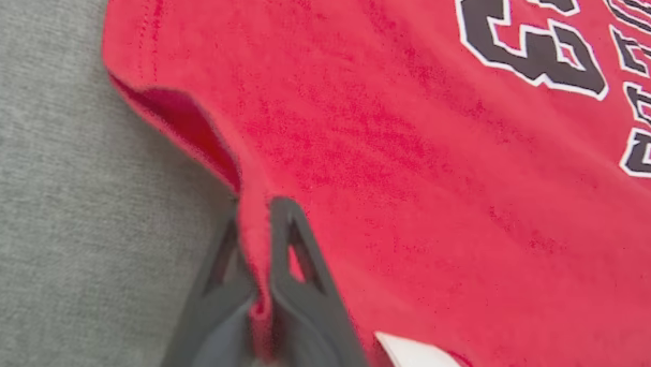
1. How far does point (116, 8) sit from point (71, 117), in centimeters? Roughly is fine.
4 cm
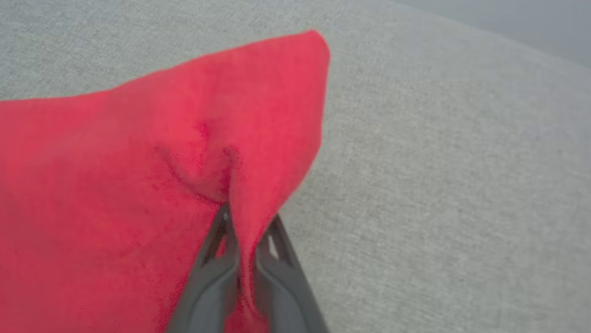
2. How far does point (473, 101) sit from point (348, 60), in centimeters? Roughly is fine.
9 cm
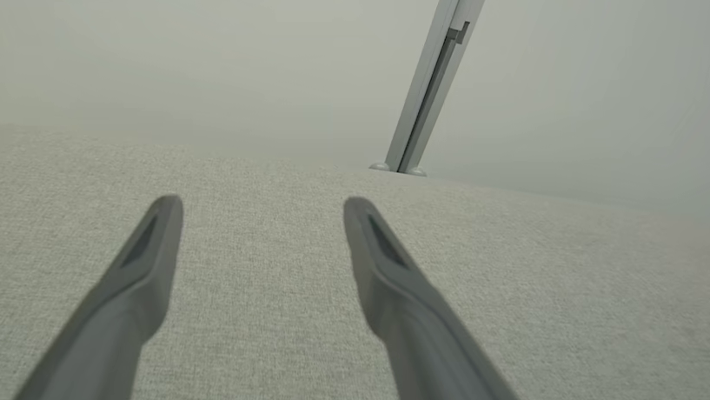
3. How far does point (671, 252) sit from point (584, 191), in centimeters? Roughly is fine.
47 cm
